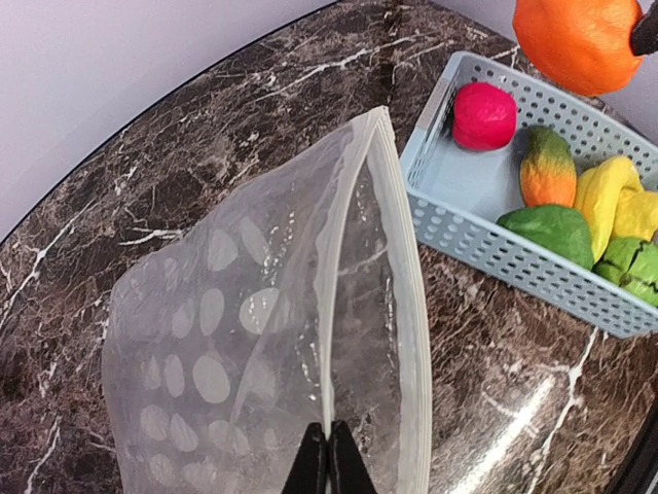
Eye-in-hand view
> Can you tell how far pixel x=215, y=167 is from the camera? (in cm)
about 37.6 centimetres
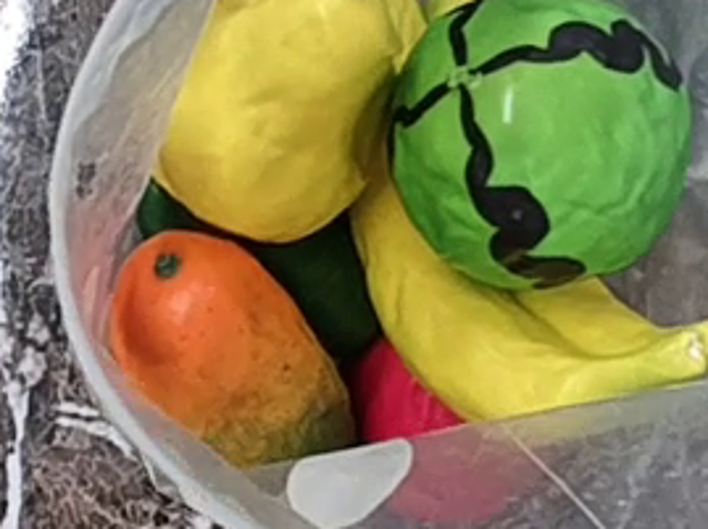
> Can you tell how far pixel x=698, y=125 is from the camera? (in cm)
about 21.0 centimetres
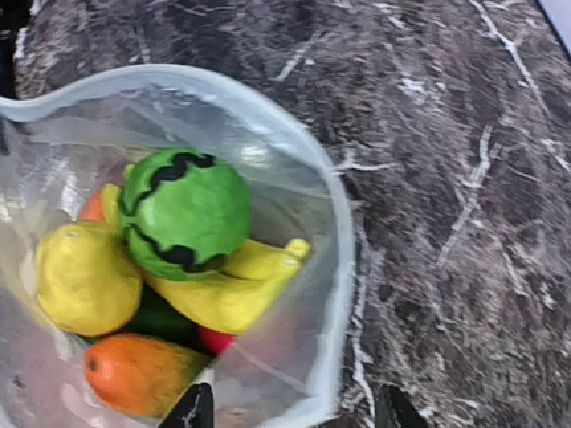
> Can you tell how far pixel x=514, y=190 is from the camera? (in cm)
about 42.6 centimetres
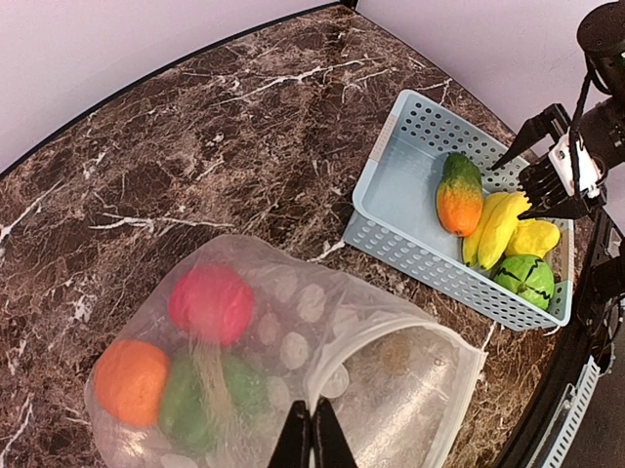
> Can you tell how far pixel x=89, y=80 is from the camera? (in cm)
about 37.9 centimetres
